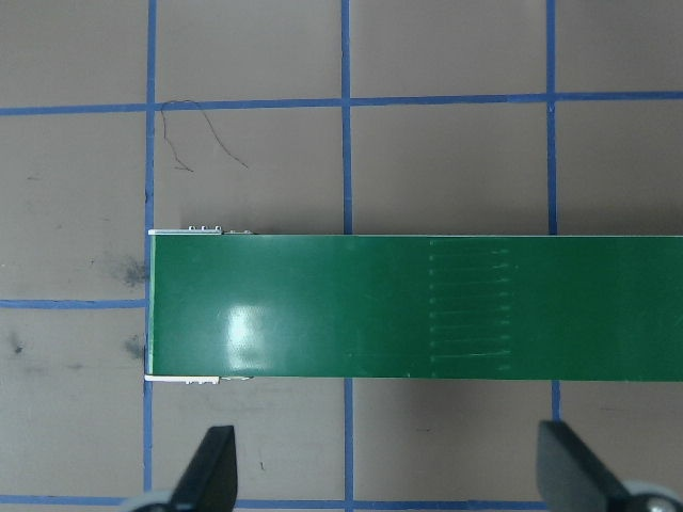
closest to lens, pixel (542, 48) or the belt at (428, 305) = belt at (428, 305)
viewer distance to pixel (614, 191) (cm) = 58
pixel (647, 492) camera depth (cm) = 55
